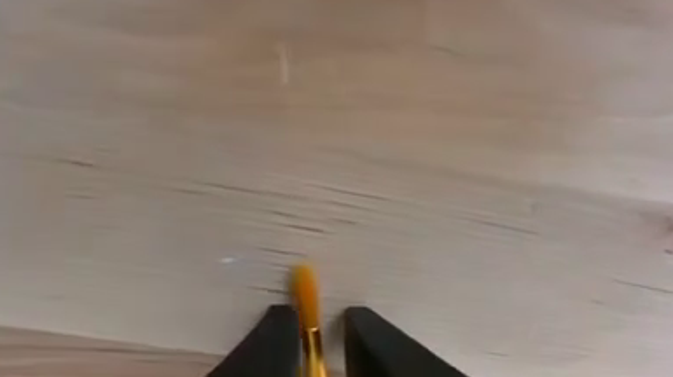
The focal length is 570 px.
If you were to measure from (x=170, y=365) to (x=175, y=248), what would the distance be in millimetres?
20

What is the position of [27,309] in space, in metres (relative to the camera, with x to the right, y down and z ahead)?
(-0.044, 0.017, 0.075)

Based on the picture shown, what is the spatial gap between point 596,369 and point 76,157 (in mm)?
85

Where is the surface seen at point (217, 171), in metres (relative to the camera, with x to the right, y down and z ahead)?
(-0.016, -0.002, 0.073)

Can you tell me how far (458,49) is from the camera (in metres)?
0.07

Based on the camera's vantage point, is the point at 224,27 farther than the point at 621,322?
No

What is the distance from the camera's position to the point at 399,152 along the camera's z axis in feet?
0.25

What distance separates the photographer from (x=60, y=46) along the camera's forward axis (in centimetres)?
6.8

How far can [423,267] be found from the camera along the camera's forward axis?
8.2 cm

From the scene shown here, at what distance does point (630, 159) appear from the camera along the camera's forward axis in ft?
0.26

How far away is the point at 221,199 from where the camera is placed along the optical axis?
75 mm

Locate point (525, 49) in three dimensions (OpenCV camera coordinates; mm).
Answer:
(23, -17, 76)

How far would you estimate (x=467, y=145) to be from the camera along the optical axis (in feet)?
0.25

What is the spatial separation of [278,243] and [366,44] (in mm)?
28

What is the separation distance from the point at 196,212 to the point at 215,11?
1.00 inches

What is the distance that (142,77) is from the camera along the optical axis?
70 mm

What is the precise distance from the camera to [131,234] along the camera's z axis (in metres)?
0.07
